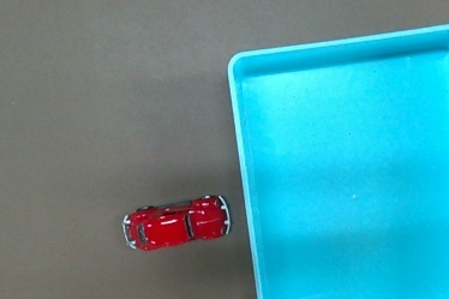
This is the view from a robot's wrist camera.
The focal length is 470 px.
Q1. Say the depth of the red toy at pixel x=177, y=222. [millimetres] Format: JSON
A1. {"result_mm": 476}

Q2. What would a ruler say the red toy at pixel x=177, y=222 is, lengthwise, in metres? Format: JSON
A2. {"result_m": 0.115}

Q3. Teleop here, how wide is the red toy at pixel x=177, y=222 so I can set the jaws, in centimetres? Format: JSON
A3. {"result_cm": 4.4}

